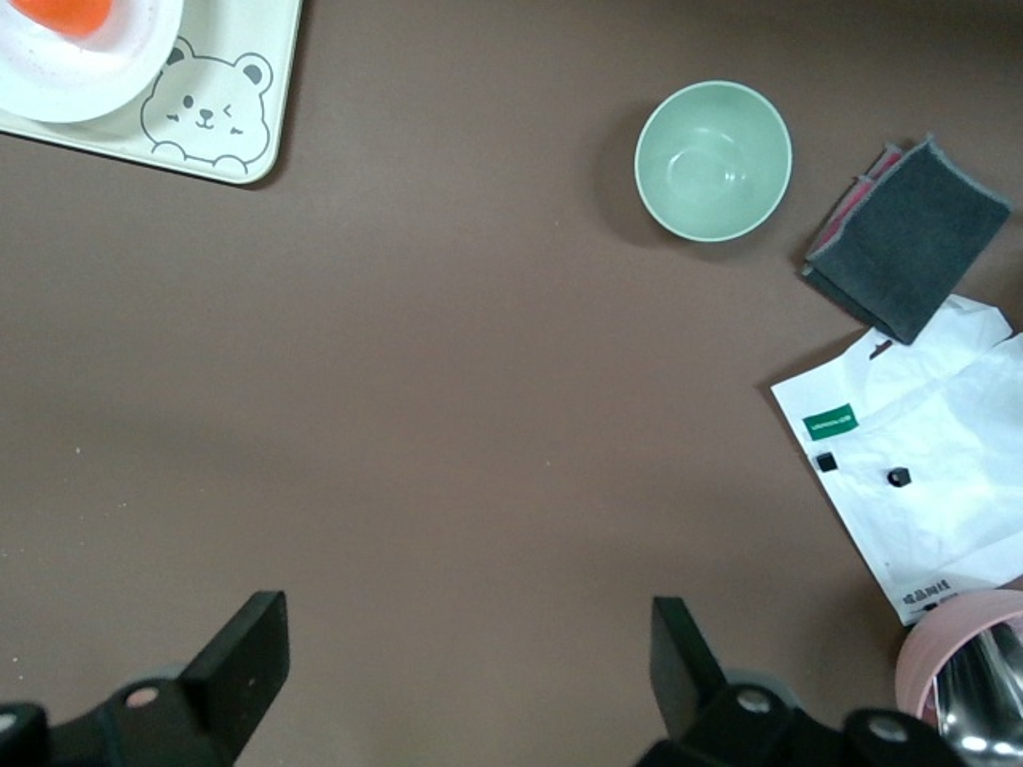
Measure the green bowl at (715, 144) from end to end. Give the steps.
Physical size ~ 12.1 cm
Opposite edges: (713, 82), (713, 240)
Size in the image = 240 - 82 = 158 px
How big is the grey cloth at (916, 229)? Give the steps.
Physical size ~ 14.4 cm
Opposite edges: (848, 313), (963, 173)
Size in the image = sqrt((963 - 848)**2 + (313 - 173)**2) = 181 px
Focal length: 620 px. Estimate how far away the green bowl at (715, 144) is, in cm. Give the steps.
Depth = focal length * physical size / size in the image = 620 * 12.1 / 158 = 47.5 cm
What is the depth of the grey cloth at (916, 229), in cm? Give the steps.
Depth = focal length * physical size / size in the image = 620 * 14.4 / 181 = 49.3 cm
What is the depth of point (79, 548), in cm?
60.0
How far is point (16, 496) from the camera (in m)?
0.59
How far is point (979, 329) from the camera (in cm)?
53.3
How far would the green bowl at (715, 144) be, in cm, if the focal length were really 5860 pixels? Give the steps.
Depth = focal length * physical size / size in the image = 5860 * 12.1 / 158 = 448.8 cm
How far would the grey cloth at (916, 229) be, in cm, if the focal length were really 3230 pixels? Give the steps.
Depth = focal length * physical size / size in the image = 3230 * 14.4 / 181 = 257.0 cm
